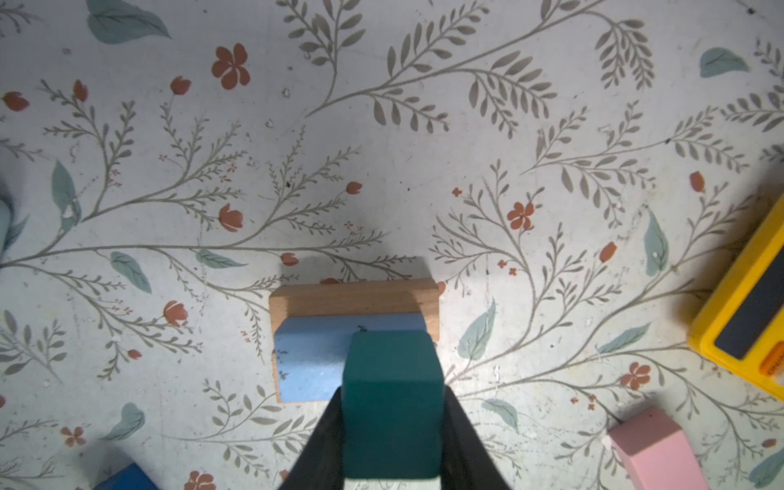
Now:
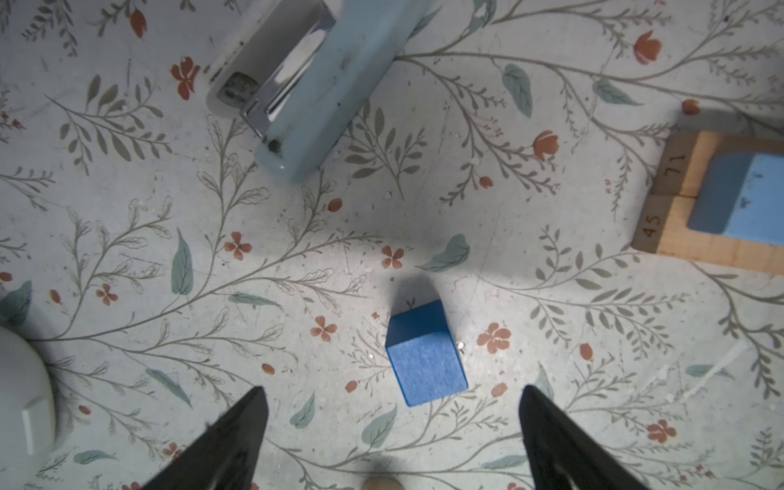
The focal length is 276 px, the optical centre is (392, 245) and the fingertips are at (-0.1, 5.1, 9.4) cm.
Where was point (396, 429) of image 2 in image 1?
out of view
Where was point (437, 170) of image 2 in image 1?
[84, 352]
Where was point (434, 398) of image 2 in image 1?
out of view
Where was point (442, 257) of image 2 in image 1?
[121, 426]
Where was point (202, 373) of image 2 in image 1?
out of view
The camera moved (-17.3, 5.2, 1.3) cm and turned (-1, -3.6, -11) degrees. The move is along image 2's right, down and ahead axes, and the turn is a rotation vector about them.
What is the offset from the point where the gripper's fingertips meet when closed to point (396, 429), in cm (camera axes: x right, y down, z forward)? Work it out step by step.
Match in image 1: out of view, so can't triangulate
Estimated depth ≈ 16.3 cm
Right of the camera ≈ 0.3 cm
Down from the camera ≈ 10.2 cm
From the fingertips = (right, down, depth) - fingertips = (0.3, 10.2, 16.3) - (-0.1, 5.1, 9.4) = (0.4, 5.1, 6.9) cm
Between the fingers? no
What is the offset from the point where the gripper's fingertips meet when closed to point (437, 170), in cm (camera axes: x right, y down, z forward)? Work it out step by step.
Match in image 1: (84, 352)
Lens distortion: small
Corrected for the turn = (84, 352) rotated by (1, 3.6, 11) degrees = (109, 285)
Shift in x = 109 - 437 = -328 px
Pixels from centre = 109 - 392 = -283 px
Depth = (focal length × move right - pixels from centre × move ahead) / shift = (276 × (-17.3) - (-283) × 1.3) / (-328) = (-4774.8 - (-367.9)) / (-328) = -4406.9 / (-328) = 13.4 cm
Right of the camera ≈ 2.2 cm
Down from the camera ≈ -3.4 cm
From the fingertips = (right, down, depth) - fingertips = (2.2, -3.4, 13.4) - (-0.1, 5.1, 9.4) = (2.3, -8.5, 4.0) cm
Between the fingers? no
